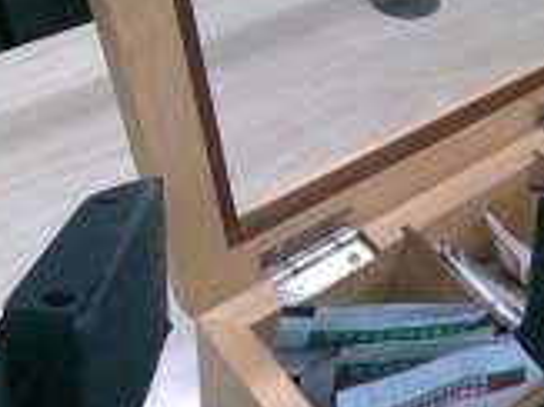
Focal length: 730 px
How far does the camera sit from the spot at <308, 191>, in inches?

9.4 inches.

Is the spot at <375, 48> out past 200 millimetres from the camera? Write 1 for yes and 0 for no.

1

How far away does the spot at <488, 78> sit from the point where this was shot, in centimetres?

27.6 centimetres.

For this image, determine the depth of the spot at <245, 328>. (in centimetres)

22.3 centimetres.

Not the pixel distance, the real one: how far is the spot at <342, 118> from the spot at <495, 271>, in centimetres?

9.7 centimetres.

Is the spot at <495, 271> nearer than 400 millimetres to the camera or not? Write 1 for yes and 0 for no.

1

